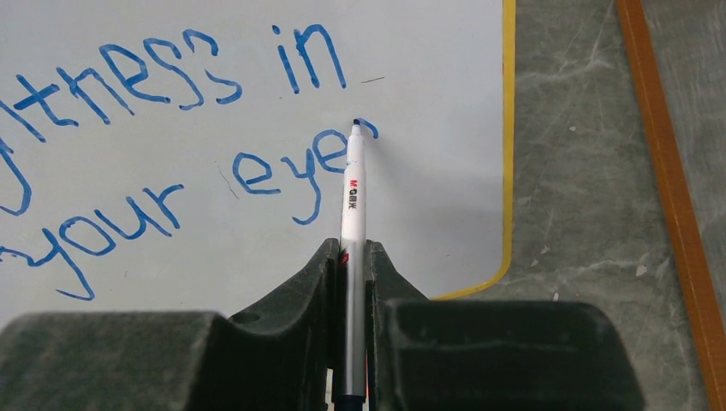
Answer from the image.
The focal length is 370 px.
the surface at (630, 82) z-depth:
35 centimetres
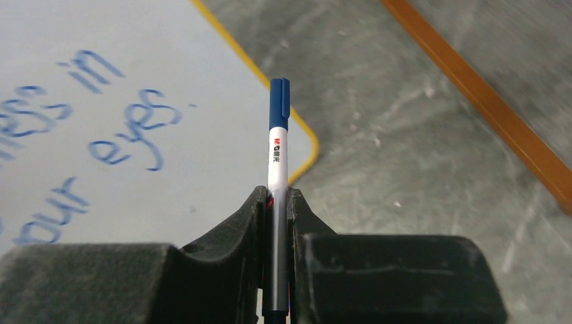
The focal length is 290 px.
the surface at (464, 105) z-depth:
29 centimetres
